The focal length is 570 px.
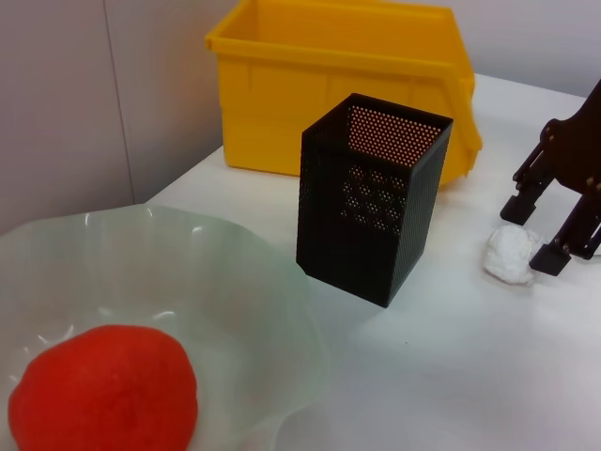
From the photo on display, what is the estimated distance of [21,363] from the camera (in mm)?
325

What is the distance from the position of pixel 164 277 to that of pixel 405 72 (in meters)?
0.22

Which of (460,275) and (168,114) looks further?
(168,114)

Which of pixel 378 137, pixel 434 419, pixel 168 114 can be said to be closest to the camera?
pixel 434 419

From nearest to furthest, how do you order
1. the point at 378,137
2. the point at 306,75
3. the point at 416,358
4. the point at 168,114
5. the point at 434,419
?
the point at 434,419
the point at 416,358
the point at 378,137
the point at 306,75
the point at 168,114

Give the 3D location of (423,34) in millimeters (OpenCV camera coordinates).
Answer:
(115, -173, 517)

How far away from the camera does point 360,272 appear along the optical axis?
1.228 feet

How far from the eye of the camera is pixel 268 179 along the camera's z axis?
49.7 centimetres

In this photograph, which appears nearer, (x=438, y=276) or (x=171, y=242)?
(x=171, y=242)

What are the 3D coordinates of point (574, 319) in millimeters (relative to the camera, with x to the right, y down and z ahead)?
(184, 61, 379)

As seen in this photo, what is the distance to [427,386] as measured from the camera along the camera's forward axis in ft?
1.09

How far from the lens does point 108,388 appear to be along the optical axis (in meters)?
0.25

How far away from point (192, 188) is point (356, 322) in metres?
0.19

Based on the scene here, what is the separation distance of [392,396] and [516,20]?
0.55 m

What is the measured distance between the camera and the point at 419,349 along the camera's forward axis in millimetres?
352

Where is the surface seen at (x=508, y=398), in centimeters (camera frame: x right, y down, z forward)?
(12.1, 9.7, 32.7)

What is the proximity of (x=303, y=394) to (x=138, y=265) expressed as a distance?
15.3cm

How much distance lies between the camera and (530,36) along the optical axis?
704mm

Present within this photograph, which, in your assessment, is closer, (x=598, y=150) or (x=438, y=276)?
(x=598, y=150)

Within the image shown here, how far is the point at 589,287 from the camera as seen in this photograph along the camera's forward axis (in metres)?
0.41

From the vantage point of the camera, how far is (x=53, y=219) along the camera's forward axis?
0.35 meters

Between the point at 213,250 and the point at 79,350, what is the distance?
0.12 metres

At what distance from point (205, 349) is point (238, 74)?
0.23m
